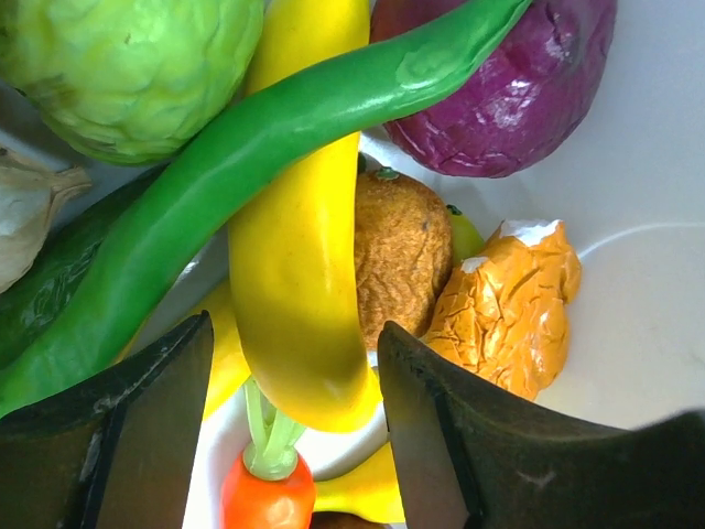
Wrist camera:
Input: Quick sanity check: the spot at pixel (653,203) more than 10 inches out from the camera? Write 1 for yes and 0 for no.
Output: 0
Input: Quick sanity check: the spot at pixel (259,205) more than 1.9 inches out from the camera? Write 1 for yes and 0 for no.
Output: 1
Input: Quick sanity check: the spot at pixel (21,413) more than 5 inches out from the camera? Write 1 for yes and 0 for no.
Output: 0
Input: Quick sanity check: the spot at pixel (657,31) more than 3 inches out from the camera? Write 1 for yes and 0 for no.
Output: 1
